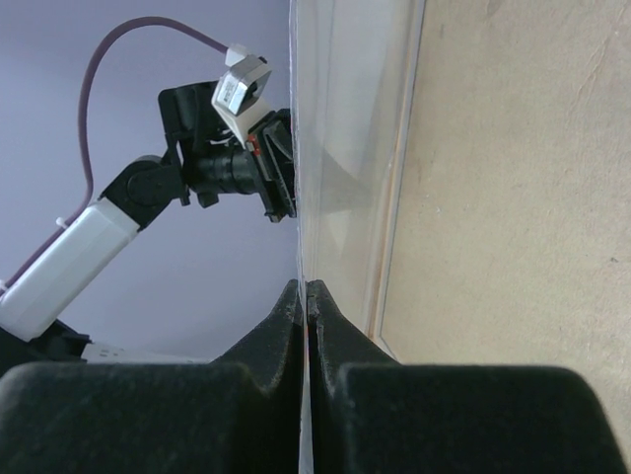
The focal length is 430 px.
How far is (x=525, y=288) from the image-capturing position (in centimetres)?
25.6

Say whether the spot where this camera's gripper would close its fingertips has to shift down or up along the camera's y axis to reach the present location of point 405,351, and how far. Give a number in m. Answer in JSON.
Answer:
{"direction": "down", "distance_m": 0.092}

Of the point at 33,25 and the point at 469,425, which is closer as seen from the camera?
the point at 469,425

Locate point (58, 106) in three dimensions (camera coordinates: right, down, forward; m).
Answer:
(-0.438, -0.222, 0.721)

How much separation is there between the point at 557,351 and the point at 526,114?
0.135m

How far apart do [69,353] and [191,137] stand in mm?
291

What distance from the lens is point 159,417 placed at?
3.1 centimetres

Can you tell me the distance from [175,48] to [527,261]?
71.1 cm

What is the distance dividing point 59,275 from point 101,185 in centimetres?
34.7

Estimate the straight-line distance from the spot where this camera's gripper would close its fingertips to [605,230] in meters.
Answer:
0.154

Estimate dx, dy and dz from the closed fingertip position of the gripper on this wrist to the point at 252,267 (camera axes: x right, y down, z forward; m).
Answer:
(-0.122, 0.042, 0.704)

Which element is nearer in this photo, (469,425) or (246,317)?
(469,425)

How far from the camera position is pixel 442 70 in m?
0.330

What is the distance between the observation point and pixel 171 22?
2.433ft

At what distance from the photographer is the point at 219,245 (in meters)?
0.828

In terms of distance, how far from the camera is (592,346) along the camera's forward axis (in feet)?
0.703

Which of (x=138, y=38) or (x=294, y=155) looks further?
(x=138, y=38)

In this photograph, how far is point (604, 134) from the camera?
0.202 metres

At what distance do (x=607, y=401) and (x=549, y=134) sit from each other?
139mm

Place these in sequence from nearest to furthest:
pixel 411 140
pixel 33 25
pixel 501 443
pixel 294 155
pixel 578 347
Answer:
pixel 501 443, pixel 578 347, pixel 411 140, pixel 294 155, pixel 33 25

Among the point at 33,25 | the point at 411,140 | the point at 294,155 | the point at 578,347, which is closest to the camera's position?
the point at 578,347

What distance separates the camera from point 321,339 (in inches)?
3.57

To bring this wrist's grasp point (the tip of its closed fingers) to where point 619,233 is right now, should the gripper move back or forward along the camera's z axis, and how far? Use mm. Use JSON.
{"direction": "forward", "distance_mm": 48}

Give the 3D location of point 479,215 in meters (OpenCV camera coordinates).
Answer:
(0.112, -0.014, 0.294)

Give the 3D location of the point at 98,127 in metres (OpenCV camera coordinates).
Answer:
(-0.379, -0.190, 0.741)

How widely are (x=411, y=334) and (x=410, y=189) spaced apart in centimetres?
13.4

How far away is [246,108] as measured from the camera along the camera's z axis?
398 millimetres
